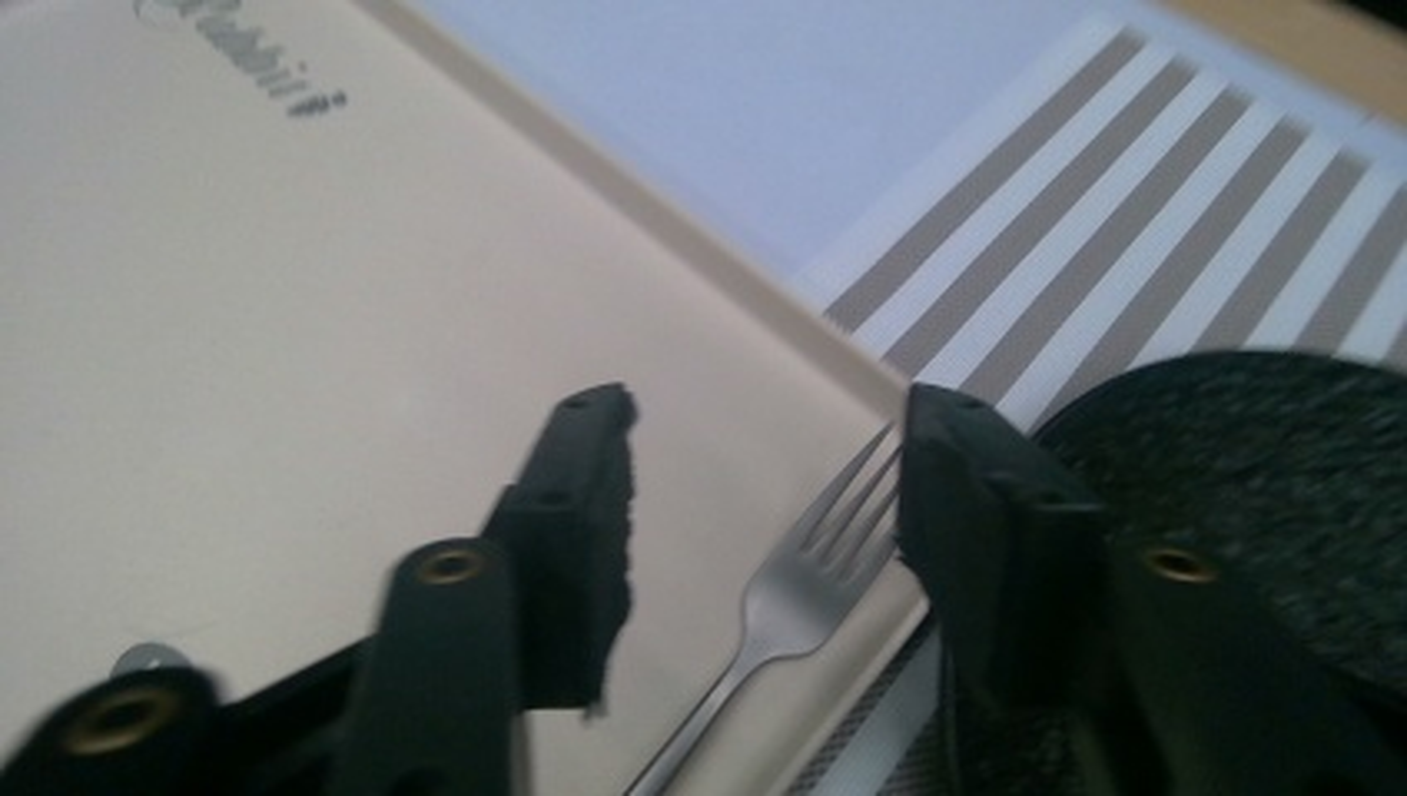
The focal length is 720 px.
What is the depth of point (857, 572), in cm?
18.5
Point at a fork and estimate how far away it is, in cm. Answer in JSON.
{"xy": [824, 565], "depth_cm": 18.5}
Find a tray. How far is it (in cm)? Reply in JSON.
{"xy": [333, 260], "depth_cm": 22.1}
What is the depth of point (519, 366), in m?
0.207
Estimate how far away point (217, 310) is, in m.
0.211
